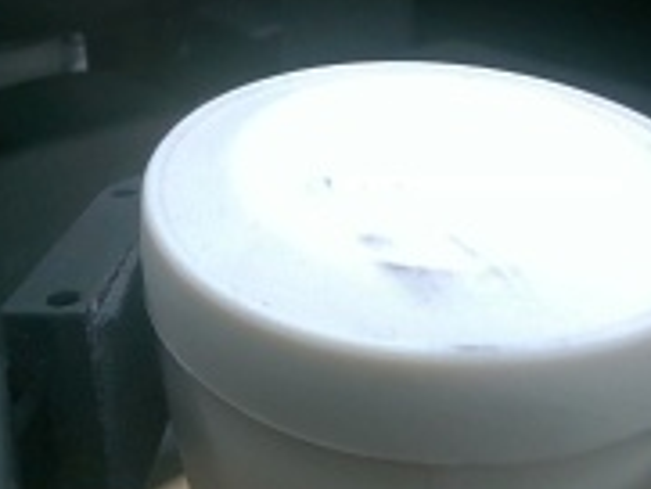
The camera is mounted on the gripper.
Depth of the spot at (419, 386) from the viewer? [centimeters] It's 6.0 cm away.
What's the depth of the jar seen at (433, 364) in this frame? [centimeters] Depth: 5.9 cm.
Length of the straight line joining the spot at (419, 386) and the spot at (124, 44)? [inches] Roughly 74.8 in.
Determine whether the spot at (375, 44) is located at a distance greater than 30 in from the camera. yes
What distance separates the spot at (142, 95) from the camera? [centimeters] Approximately 150.1 cm.
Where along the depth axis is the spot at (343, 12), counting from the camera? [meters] The depth is 1.411 m.
